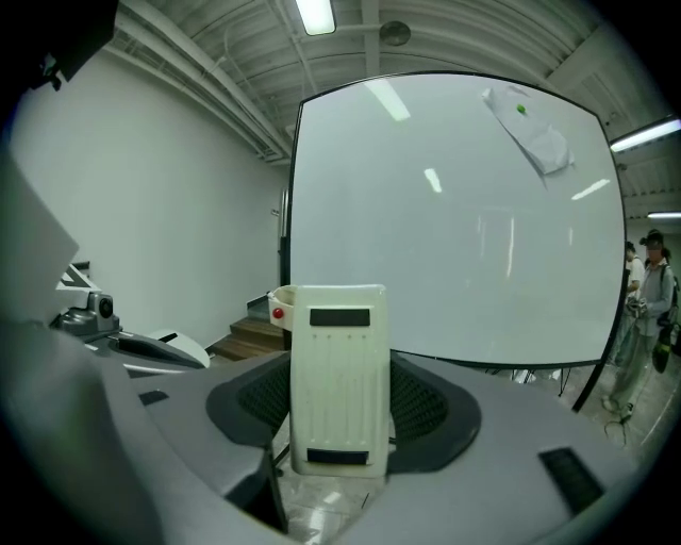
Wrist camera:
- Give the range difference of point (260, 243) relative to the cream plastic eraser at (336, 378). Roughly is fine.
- Point (260, 243) sits 2.20 m further back.
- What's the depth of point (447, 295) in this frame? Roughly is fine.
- The depth is 0.35 m.
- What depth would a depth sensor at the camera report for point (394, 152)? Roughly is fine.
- Point (394, 152) sits about 0.36 m away.
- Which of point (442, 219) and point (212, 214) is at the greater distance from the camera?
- Point (212, 214) is the more distant one.
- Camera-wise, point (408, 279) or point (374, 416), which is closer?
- That's point (374, 416).
